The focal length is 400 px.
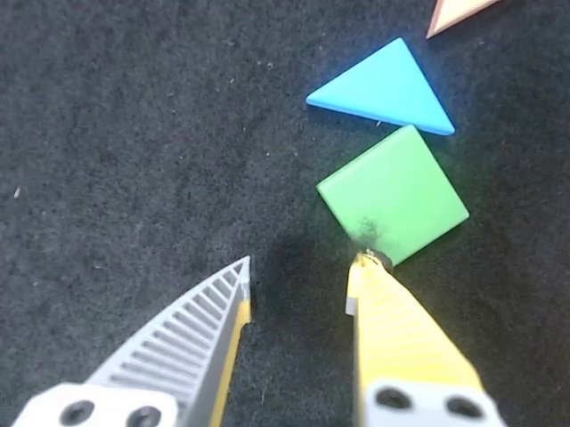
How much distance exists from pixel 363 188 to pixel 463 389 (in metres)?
0.067

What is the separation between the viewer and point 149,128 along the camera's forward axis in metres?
0.131

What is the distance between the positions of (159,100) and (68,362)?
0.306ft

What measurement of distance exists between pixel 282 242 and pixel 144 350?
0.060 m

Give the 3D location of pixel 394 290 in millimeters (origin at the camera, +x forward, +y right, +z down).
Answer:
(107, 31, 22)

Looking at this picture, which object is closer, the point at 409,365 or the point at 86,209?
the point at 409,365

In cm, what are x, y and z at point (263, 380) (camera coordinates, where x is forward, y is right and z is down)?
(13.8, -0.4, 5.8)

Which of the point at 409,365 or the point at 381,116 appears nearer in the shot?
the point at 409,365

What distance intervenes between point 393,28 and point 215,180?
0.074 meters

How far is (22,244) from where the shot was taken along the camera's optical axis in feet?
0.441

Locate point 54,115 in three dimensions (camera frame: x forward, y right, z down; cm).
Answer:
(13.1, -7.1, -3.0)

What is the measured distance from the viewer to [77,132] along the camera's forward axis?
131mm

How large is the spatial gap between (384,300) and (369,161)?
4.4cm

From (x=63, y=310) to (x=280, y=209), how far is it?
80mm

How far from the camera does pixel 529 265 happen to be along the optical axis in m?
0.136

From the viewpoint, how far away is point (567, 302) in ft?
0.447

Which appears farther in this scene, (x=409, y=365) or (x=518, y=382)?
(x=518, y=382)

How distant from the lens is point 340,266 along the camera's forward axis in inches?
5.31

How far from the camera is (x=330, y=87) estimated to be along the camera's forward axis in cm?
12.7

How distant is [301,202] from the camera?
5.24 inches

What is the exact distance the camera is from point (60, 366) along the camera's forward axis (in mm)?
138
